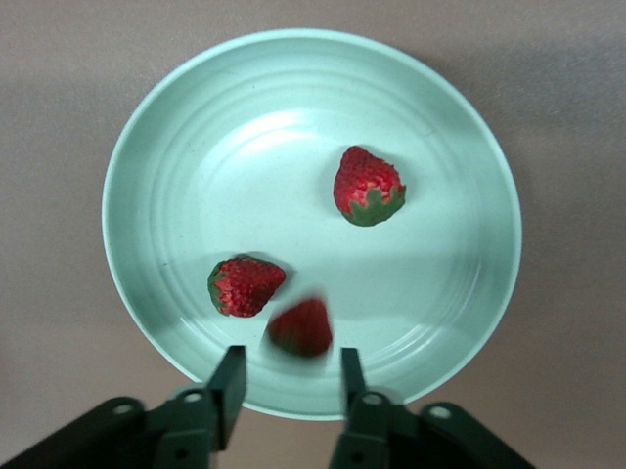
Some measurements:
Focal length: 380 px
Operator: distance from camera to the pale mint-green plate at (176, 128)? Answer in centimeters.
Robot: Maybe 17.6 cm.
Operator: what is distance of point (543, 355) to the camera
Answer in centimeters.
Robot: Its depth is about 21.6 cm.
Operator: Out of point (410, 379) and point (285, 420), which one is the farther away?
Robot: The more distant is point (285, 420).
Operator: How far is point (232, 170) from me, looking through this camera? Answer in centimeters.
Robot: Estimated at 18.8 cm.
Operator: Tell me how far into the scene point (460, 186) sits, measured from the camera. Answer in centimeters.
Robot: Point (460, 186) sits about 17.4 cm away.
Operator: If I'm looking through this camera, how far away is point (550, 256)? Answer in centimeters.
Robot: Approximately 19.5 cm.
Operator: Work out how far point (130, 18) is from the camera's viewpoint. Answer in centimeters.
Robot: 17.5 cm, roughly.
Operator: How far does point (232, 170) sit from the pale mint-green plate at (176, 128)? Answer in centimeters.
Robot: Best guess: 3.2 cm.
